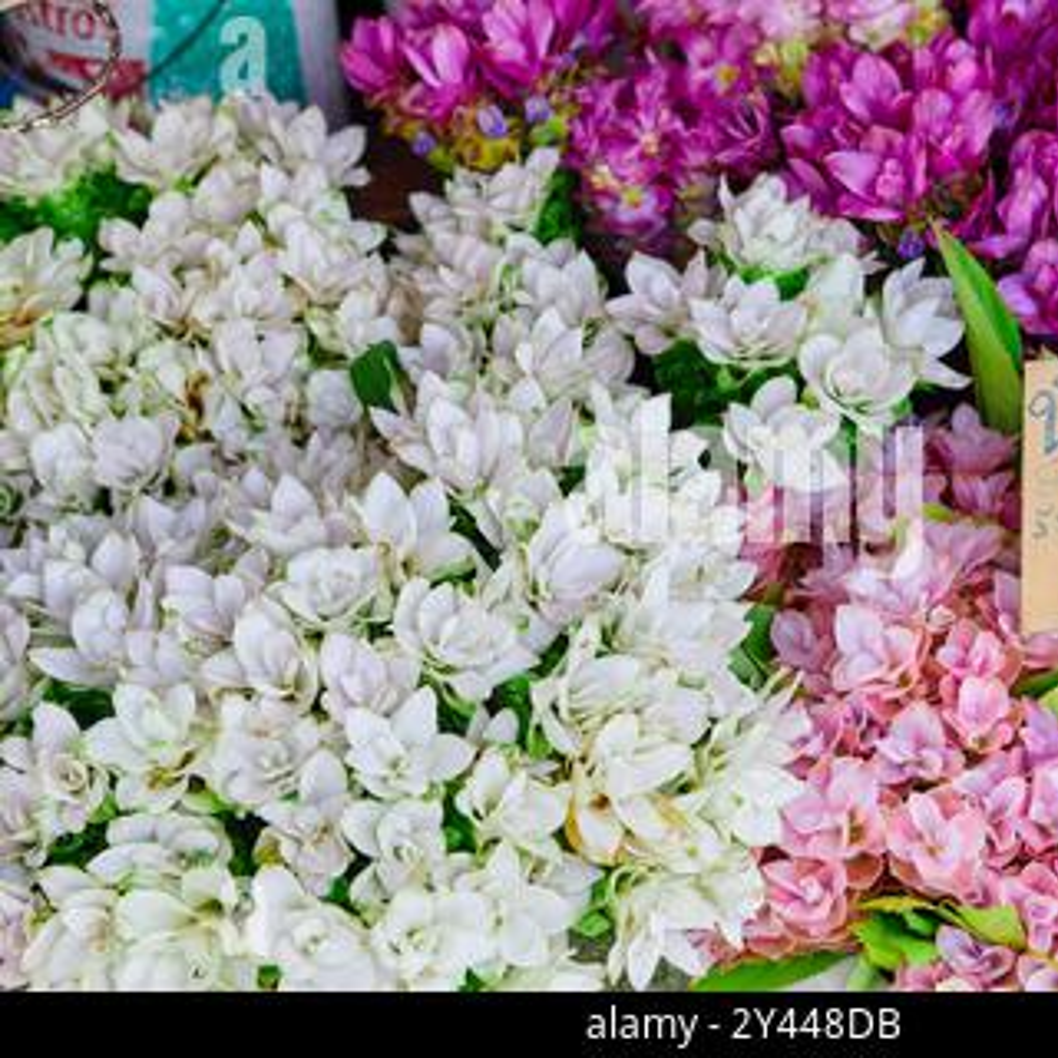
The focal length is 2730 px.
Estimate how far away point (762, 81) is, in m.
1.508
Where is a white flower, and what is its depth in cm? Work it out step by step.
Position in the image: (772, 229)
Edges: (692, 226), (857, 239)
Span in the image = √((857 − 692)² + (239 − 226)²) = 166 px
Actual span ≈ 8.5 cm
Depth = focal length × actual span / span in the image = 2730 × 8.5 / 166 = 139.8 cm
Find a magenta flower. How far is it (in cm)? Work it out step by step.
Position in the image: (891, 130)
Edges: (791, 170), (990, 87)
Span in the image = √((990 − 791)² + (170 − 87)²) = 216 px
Actual span ≈ 11.3 cm
Depth = focal length × actual span / span in the image = 2730 × 11.3 / 216 = 142.8 cm
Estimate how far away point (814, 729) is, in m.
1.304
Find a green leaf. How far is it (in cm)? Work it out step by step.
Position in the image: (986, 335)
Edges: (953, 236), (1013, 434)
Span in the image = √((1013 − 953)² + (434 − 236)²) = 207 px
Actual span ≈ 10.7 cm
Depth = focal length × actual span / span in the image = 2730 × 10.7 / 207 = 141.1 cm
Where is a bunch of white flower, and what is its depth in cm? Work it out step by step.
Position in the image: (788, 335)
Edges: (626, 272), (963, 385)
Span in the image = √((963 − 626)² + (385 − 272)²) = 355 px
Actual span ≈ 17.9 cm
Depth = focal length × actual span / span in the image = 2730 × 17.9 / 355 = 137.7 cm
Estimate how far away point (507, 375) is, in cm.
136.4
